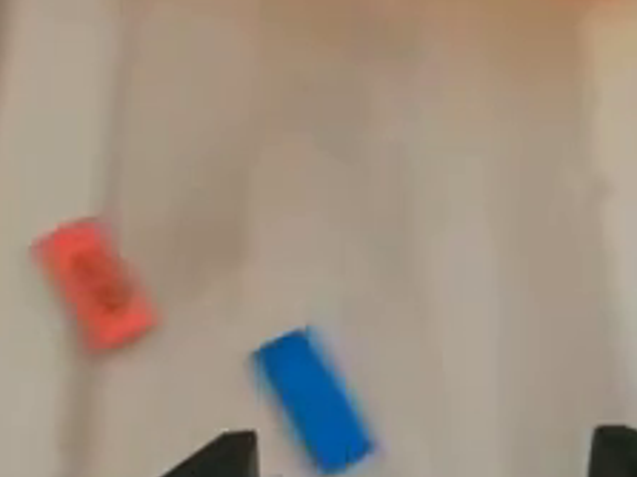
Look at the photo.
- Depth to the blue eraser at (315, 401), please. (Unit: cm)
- 30.5 cm.
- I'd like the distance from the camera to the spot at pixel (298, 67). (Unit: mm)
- 368 mm.
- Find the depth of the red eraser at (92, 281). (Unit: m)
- 0.310 m.
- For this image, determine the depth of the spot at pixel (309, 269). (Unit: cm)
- 33.2 cm.
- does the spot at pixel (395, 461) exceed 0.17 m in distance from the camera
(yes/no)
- Yes.
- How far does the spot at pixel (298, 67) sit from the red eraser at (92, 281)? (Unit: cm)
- 12.0 cm.
